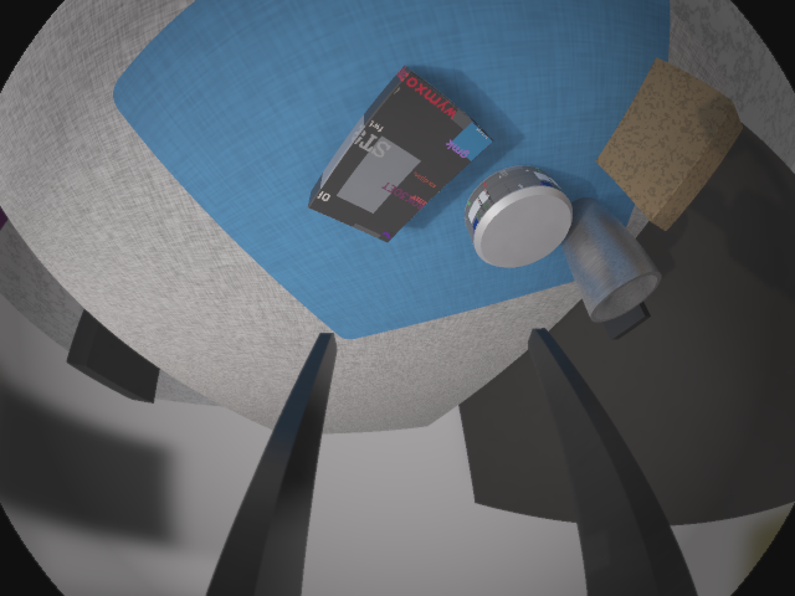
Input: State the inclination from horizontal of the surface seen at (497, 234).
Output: 0°
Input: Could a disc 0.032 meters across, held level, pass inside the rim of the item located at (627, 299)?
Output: Yes
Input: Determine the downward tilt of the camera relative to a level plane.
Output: 33°
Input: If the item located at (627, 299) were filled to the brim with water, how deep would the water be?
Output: 0.092 meters
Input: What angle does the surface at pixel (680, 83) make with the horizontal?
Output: 90°
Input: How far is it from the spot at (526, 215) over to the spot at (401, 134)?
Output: 0.100 meters
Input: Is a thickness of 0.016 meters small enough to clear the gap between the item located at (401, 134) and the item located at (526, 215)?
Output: Yes
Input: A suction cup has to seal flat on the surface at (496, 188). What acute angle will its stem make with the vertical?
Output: 90°
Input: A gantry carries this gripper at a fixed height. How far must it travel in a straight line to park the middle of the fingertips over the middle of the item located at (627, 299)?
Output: 0.189 meters
